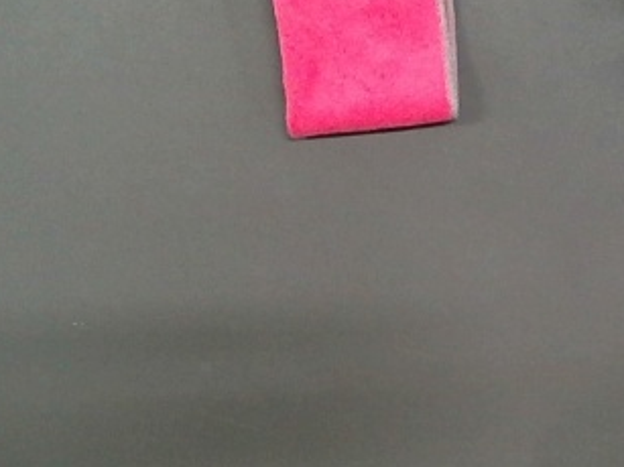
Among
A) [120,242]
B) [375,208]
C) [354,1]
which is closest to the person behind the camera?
[354,1]

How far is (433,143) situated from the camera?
0.566 metres

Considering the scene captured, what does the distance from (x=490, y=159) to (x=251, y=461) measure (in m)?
0.307

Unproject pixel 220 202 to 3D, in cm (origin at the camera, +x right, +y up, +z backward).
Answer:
(-6.6, 2.3, -60.6)

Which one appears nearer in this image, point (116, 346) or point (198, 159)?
point (198, 159)

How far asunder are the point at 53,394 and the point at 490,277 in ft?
1.186

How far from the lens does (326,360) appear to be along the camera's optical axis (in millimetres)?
613

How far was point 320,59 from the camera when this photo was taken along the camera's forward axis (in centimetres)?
55.2

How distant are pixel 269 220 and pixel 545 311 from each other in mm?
218

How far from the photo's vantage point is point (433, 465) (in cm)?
61.0

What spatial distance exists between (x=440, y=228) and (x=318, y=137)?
0.111m

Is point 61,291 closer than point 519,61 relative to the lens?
No

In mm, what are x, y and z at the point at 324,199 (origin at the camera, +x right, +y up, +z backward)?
(11, 25, -590)

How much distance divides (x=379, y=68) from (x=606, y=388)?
0.964 ft

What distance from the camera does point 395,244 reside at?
0.585 meters

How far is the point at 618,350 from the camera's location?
565mm

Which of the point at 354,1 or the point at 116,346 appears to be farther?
the point at 116,346

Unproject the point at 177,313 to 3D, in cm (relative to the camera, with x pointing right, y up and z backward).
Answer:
(-10.1, -6.2, -62.9)

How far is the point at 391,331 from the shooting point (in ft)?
1.962

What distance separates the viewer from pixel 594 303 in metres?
0.563

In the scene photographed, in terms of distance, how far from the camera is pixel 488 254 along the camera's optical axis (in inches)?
22.53

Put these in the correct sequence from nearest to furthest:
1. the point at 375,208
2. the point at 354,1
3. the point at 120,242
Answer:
the point at 354,1, the point at 375,208, the point at 120,242

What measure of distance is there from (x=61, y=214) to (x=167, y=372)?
146mm
